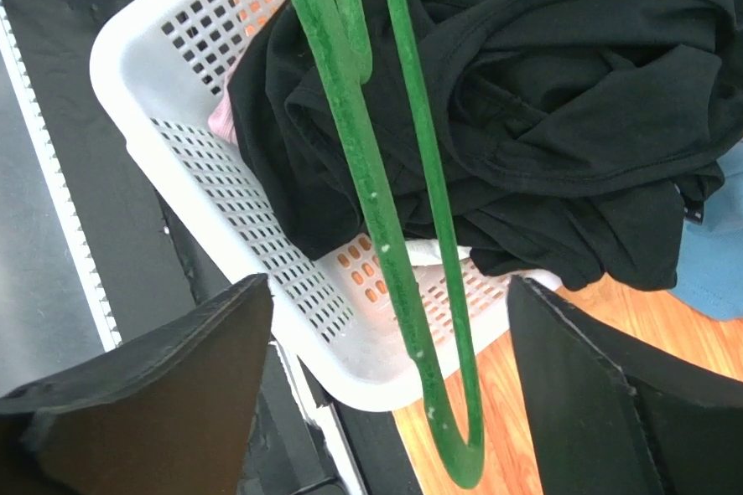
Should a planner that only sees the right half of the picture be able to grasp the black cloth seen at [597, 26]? yes
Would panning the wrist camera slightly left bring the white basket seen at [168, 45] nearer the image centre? yes
